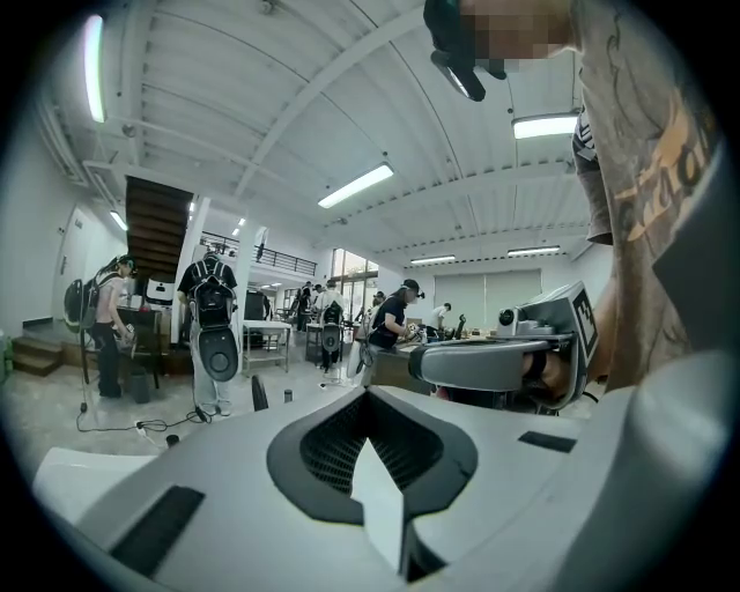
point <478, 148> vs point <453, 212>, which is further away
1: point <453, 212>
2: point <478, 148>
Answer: 1: point <453, 212>
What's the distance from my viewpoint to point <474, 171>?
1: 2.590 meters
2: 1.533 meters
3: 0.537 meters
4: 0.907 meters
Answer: 4: 0.907 meters
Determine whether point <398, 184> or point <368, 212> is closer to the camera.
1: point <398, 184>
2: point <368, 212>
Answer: 1: point <398, 184>
